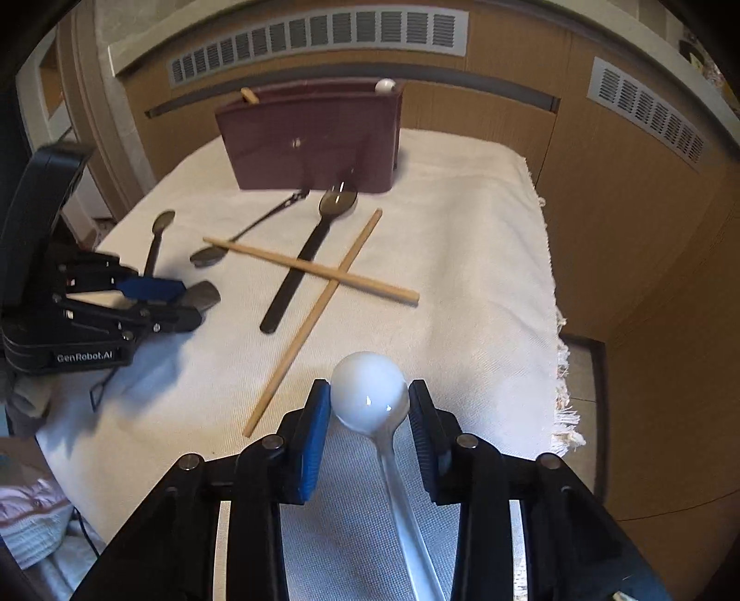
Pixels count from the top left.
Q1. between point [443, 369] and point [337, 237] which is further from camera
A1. point [337, 237]

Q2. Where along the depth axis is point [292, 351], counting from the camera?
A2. 16.4 centimeters

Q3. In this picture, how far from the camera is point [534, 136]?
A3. 32.3 centimeters

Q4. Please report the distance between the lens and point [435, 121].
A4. 36.3 centimeters

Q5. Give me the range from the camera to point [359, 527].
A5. 10.9 centimeters

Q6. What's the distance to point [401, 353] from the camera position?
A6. 16.5 centimeters

